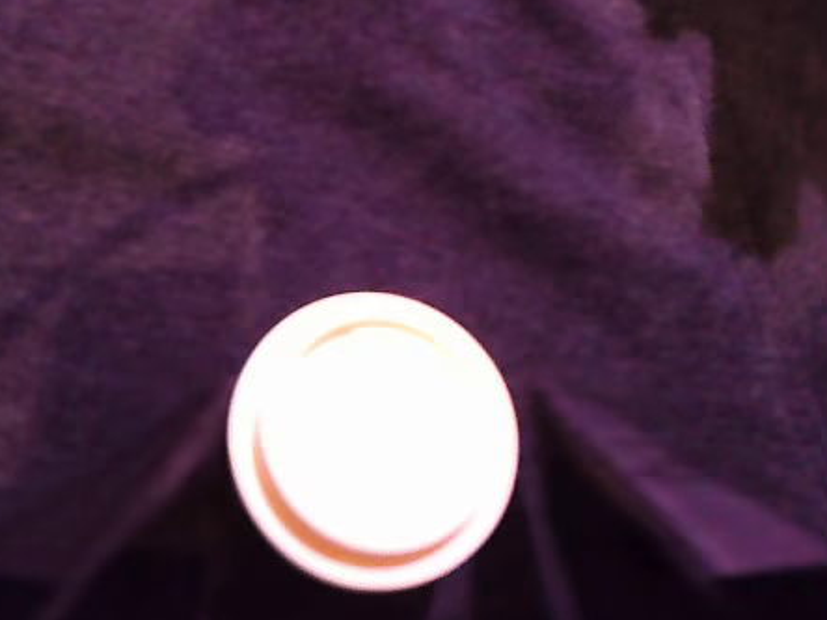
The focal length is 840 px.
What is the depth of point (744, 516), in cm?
8.4
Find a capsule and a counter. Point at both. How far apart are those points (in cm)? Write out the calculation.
Capsule: pixel (373, 440), depth ≈ 10.1 cm
Counter: pixel (123, 40), depth ≈ 16.4 cm
Gap across the image ≈ 7.7 cm
Depth gap = 16.4 - 10.1 = 6.3 cm
Total distance = sqrt(gap across the image^2 + depth gap^2) = sqrt(7.7^2 + 6.3^2) = 9.9 cm
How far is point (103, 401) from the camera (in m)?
0.138
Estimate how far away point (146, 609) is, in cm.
9.0
